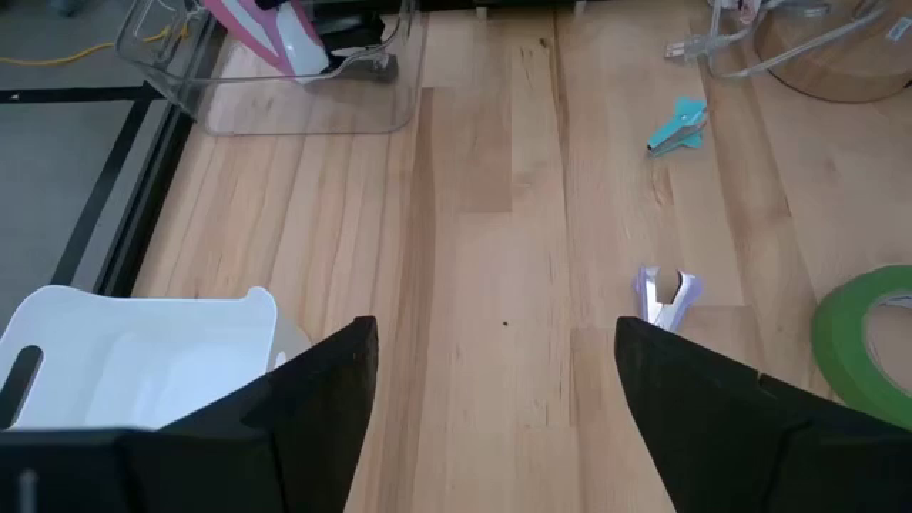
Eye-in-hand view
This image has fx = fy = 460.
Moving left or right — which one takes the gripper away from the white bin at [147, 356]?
right
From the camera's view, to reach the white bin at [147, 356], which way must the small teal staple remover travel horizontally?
left
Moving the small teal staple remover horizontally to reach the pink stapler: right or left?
left
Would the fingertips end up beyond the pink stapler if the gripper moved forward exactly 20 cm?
No
